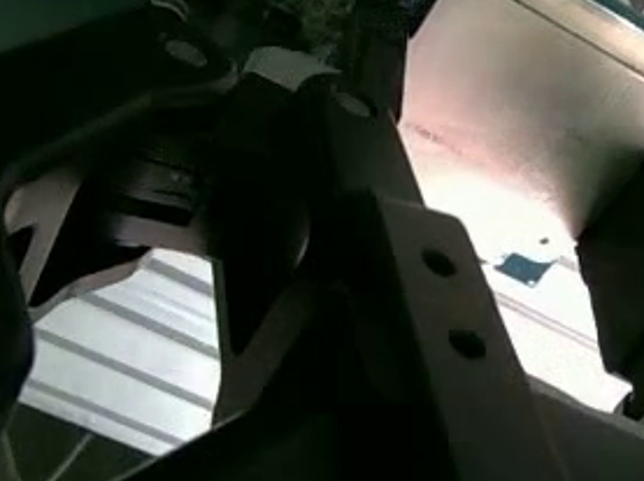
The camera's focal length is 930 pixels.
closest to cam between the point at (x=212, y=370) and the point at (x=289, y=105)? The point at (x=289, y=105)
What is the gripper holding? Nothing that can be seen
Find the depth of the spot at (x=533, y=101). 13.5 cm
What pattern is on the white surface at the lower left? Grey parallel stripes
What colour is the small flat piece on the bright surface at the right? It is dark blue.
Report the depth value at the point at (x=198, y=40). 11.2 cm
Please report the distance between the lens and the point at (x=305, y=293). 9.3 cm
